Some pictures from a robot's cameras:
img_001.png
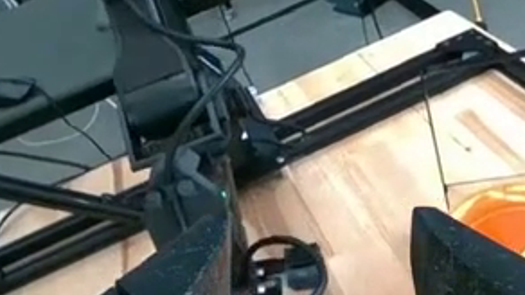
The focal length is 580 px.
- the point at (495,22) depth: 259.3 centimeters.
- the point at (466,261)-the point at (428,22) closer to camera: The point at (466,261).
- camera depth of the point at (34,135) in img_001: 107.5 centimeters.
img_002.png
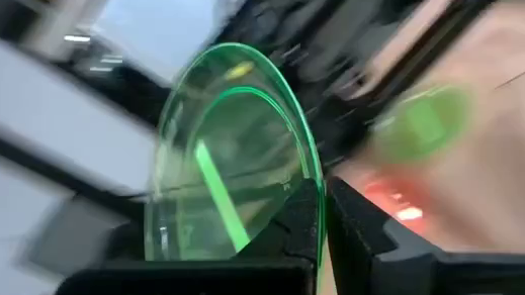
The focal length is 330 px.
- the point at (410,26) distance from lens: 71.2 centimeters.
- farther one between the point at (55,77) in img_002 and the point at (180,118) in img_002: The point at (55,77) in img_002.
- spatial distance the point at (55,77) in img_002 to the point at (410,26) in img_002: 372.5 centimeters.
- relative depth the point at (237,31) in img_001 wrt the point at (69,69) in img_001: 227.3 centimeters.
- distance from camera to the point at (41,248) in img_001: 78.8 centimeters.
